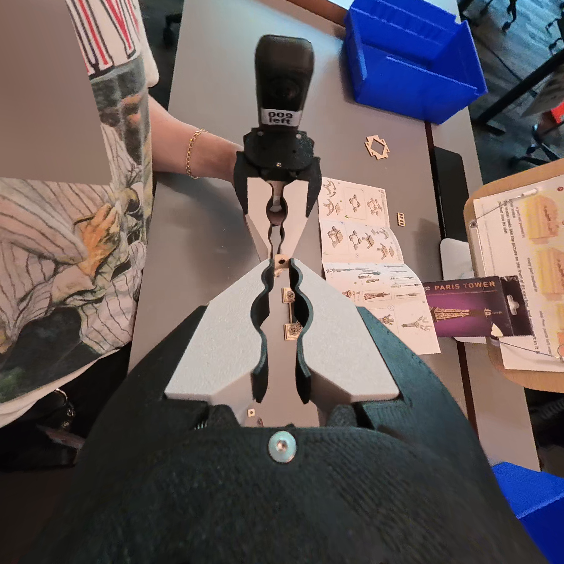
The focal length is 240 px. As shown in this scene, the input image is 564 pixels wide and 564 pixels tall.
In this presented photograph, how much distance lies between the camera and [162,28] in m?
1.274

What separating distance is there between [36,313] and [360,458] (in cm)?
28.1

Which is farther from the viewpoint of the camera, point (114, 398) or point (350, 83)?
point (350, 83)

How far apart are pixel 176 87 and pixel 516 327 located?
26.37 inches

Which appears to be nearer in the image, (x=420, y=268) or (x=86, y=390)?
(x=86, y=390)

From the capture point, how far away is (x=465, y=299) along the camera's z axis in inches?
14.96

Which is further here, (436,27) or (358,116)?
(436,27)

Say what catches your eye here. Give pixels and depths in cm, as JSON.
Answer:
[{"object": "instruction sheet", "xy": [372, 274], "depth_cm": 41.5}]

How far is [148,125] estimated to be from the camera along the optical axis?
247 mm

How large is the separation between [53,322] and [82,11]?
0.800ft

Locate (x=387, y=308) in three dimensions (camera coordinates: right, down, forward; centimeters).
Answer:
(17.8, 4.4, 39.9)

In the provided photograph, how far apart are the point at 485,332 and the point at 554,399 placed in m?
1.516

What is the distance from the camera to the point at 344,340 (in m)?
0.079

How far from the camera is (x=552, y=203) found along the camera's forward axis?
36.0 cm

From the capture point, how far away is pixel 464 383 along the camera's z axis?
465mm

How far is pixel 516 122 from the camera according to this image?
2220 millimetres

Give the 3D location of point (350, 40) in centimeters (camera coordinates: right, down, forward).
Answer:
(15.4, -54.1, 53.1)

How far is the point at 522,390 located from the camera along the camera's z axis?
510mm
